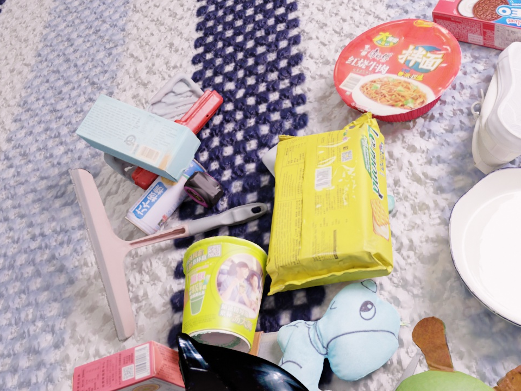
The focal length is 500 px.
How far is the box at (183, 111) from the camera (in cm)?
82.8
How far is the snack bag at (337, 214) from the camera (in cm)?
65.4
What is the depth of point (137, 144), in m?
0.731
